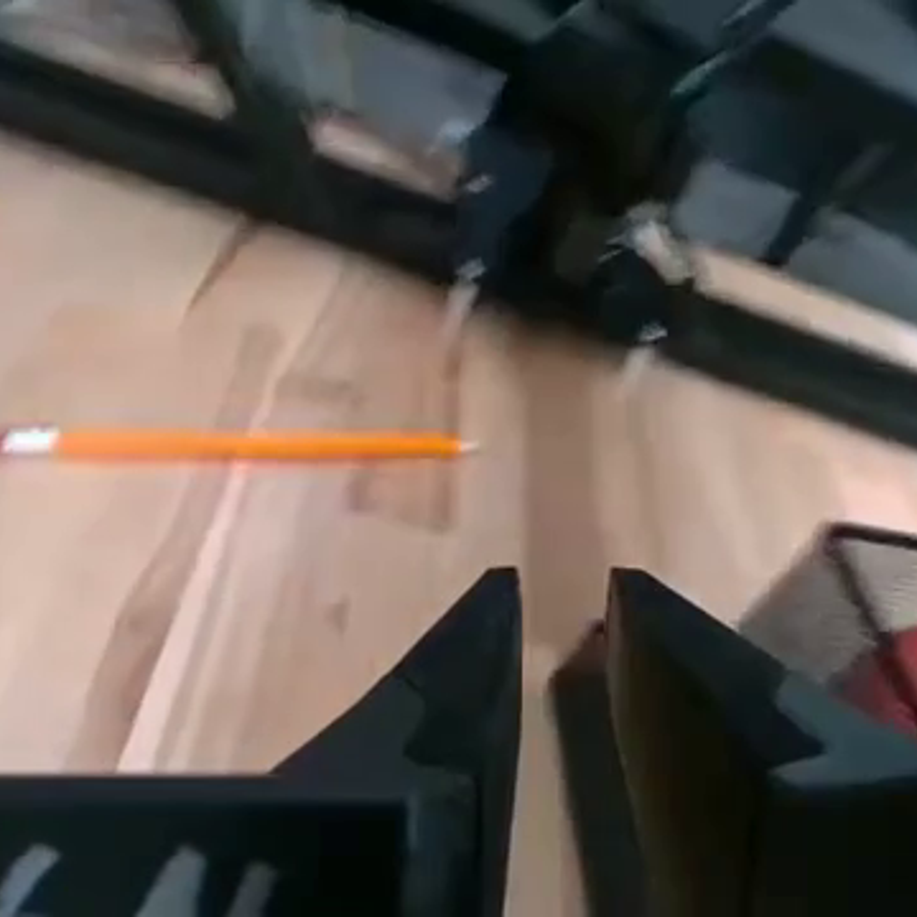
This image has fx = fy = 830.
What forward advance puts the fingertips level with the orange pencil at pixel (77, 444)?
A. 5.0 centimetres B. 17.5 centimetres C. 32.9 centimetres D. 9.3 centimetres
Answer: B. 17.5 centimetres
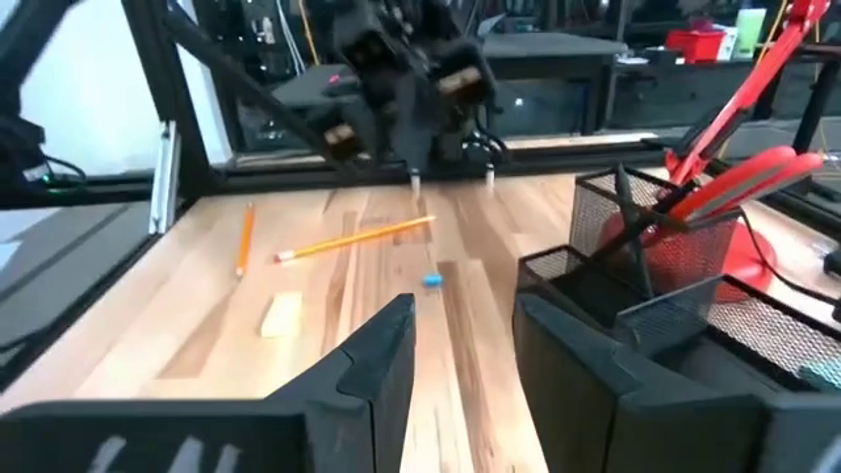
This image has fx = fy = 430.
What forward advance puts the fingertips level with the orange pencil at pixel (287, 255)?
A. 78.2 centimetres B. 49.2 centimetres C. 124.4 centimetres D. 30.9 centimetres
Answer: D. 30.9 centimetres
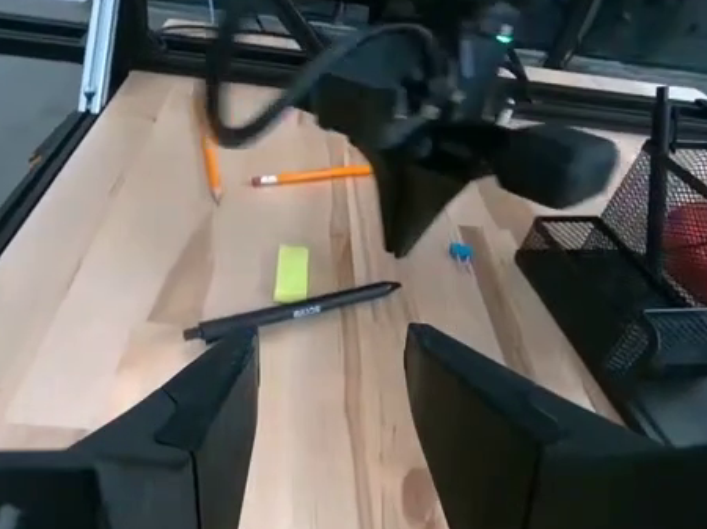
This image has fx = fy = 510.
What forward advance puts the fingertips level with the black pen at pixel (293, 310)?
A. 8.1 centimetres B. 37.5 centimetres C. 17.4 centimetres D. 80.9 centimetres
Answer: C. 17.4 centimetres
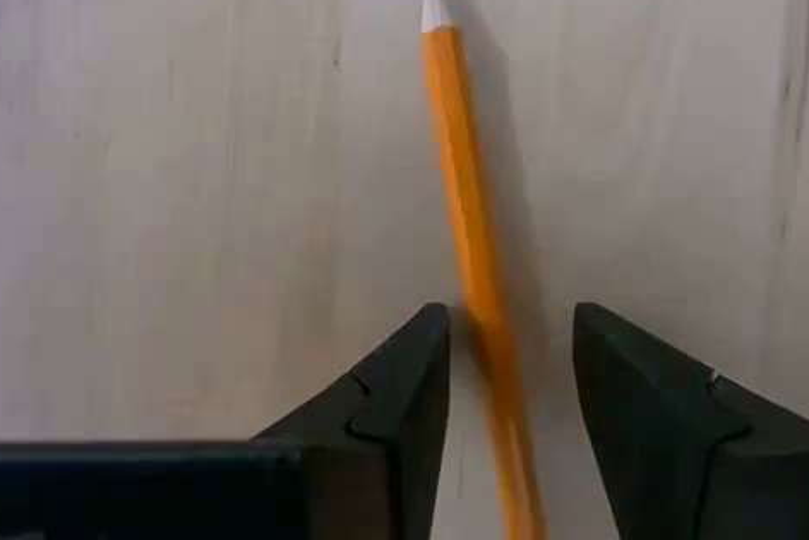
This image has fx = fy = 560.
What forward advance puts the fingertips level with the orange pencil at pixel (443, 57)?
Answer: 1.3 centimetres
